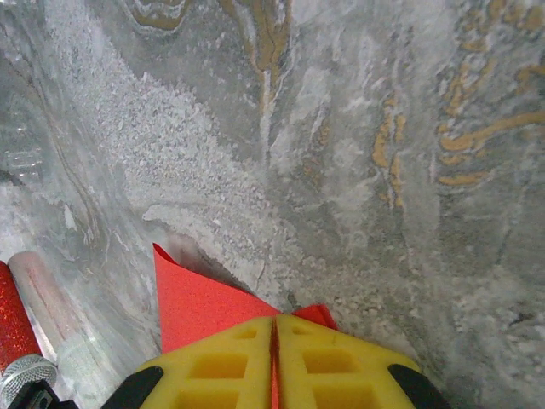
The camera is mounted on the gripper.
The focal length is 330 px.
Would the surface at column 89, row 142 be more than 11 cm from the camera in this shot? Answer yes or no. Yes.
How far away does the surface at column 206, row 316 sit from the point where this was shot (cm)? 10.9
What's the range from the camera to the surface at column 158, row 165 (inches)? 4.8
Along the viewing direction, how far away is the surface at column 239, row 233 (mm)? 99
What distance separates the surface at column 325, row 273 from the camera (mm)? 80
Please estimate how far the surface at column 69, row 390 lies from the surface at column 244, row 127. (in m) 0.409
